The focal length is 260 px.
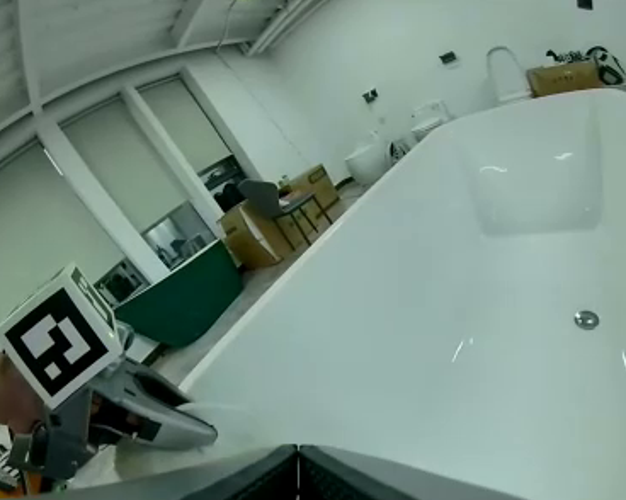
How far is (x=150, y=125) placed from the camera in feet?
8.096

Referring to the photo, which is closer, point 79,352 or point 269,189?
point 79,352

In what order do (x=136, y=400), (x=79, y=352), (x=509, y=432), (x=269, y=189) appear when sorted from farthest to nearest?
(x=269, y=189) → (x=509, y=432) → (x=136, y=400) → (x=79, y=352)

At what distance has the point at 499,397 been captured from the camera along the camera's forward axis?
1.398 feet

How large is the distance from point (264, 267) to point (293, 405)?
7.519ft

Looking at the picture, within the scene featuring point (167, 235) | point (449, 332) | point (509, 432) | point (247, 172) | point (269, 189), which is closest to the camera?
point (509, 432)

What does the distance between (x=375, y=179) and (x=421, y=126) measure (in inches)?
35.71

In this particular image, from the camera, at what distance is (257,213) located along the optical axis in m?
2.375

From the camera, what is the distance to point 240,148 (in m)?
3.189

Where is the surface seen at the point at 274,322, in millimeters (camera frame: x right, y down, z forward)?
(-52, 97, 337)

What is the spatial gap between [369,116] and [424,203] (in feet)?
11.054

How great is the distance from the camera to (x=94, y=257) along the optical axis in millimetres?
2005

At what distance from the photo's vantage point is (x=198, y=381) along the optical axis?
0.255 m

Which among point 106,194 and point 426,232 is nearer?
point 426,232

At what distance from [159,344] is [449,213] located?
2.521 meters

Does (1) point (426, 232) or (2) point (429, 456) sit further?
(1) point (426, 232)

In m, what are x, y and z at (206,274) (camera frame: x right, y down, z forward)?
(-0.899, 0.183, 2.080)

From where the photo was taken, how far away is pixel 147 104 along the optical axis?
2630 mm

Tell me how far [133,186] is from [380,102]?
3141 millimetres

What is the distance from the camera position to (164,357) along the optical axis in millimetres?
1997

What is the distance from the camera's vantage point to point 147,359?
78.73 inches

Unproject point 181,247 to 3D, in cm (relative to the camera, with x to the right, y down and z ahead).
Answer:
(-147.4, -8.0, 273.6)

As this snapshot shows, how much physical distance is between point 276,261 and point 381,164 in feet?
6.485
